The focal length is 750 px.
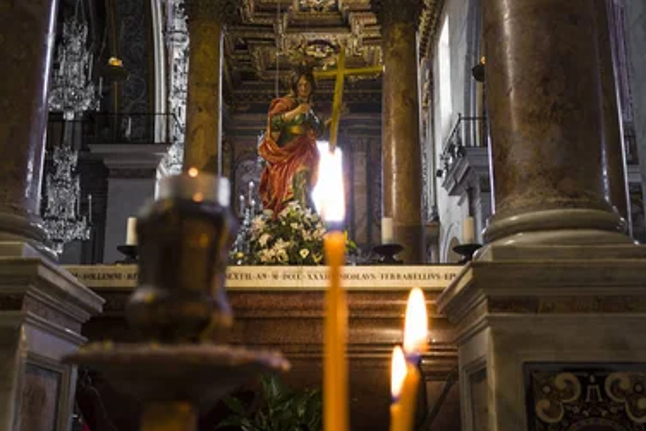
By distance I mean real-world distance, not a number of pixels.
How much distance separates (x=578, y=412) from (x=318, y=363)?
77.2 inches

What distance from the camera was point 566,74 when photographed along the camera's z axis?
343cm

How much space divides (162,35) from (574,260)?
549 inches

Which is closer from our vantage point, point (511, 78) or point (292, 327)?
point (511, 78)

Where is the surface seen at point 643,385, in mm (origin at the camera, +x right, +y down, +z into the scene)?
(1283, 681, 2990)

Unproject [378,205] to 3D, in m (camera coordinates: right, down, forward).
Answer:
(1.50, -0.27, 20.17)

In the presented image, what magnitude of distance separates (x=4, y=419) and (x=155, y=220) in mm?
2368

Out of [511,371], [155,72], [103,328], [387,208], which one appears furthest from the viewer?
[155,72]

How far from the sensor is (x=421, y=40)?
17.9 m

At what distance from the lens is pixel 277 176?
9.07 metres

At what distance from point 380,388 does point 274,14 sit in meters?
14.3

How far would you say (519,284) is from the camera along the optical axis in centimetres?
305

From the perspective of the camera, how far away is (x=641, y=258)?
3124 mm

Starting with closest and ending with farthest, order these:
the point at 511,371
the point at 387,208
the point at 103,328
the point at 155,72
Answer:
1. the point at 511,371
2. the point at 103,328
3. the point at 387,208
4. the point at 155,72

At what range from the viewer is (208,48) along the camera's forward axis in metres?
9.67

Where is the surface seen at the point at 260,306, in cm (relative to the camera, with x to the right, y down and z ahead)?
(-39, 57, 468)

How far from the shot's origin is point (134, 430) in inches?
175

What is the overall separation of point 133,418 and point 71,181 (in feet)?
35.0

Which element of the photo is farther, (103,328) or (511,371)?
(103,328)

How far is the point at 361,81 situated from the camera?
2094cm

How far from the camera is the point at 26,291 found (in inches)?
119

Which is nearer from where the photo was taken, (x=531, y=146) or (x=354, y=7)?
(x=531, y=146)

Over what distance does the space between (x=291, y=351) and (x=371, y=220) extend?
1539cm
